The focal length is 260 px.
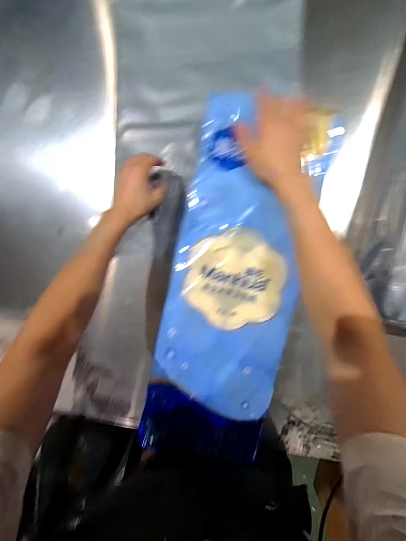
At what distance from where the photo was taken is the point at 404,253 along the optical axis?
0.392 meters

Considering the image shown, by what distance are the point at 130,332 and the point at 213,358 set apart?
21.9cm

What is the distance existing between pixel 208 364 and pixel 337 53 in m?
0.628

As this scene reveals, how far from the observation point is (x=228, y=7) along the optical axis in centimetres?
47.4

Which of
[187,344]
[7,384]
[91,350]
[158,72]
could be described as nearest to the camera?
[7,384]

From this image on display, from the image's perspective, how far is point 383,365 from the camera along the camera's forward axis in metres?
0.246

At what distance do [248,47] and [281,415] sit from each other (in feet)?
2.411

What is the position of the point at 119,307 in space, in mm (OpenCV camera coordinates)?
(-179, 80, 550)

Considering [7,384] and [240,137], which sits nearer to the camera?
[7,384]

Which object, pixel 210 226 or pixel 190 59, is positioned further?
pixel 190 59

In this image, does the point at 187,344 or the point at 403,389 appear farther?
the point at 187,344

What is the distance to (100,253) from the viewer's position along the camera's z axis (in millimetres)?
365

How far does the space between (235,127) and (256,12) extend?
278 millimetres

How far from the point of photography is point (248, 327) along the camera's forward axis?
421mm

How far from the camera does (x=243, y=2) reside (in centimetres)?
47.0

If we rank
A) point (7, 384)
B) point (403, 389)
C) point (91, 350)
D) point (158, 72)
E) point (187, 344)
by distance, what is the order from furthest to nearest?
1. point (91, 350)
2. point (158, 72)
3. point (187, 344)
4. point (7, 384)
5. point (403, 389)

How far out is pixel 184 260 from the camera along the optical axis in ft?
1.365

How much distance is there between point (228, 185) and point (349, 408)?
0.318 meters

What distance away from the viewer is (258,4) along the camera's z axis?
0.467 m

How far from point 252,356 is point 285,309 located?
93 mm

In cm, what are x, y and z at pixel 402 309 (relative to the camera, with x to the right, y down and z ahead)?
(30.1, 5.9, 38.8)

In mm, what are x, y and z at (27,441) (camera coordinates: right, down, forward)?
(-155, 151, 228)

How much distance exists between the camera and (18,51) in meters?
0.503
